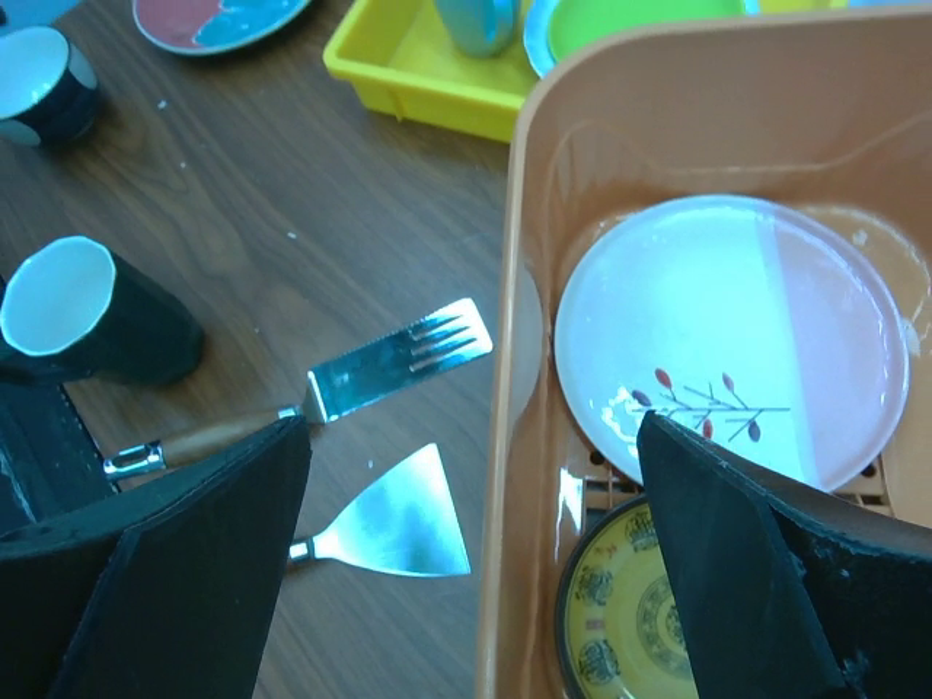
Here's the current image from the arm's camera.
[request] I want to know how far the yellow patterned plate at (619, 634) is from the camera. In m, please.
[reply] 0.316 m
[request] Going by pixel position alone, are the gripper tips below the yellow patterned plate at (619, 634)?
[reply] no
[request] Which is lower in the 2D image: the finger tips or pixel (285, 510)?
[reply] pixel (285, 510)
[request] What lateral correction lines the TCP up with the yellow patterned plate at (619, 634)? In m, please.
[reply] right: 0.080 m
